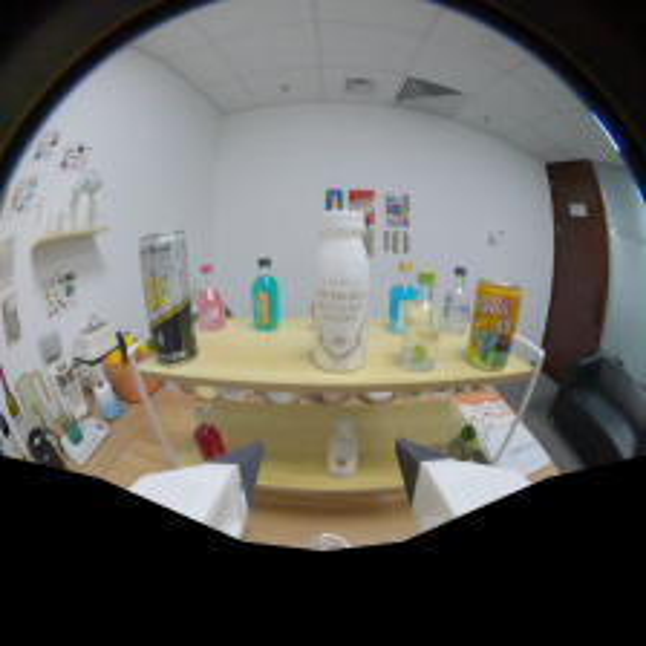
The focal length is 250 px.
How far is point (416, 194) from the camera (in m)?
1.778
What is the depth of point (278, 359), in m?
0.270
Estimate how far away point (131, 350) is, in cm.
22.3
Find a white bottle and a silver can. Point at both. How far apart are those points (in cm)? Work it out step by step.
White bottle: at (341, 284), depth ~ 21.4 cm
Silver can: at (162, 258), depth ~ 20.5 cm
Difference in the image plane ~ 17.6 cm
Depth difference = 21.4 - 20.5 = 0.9 cm
Distance = sqrt(difference in the image plane**2 + depth difference**2) = sqrt(17.6**2 + 0.9**2) = 17.6 cm
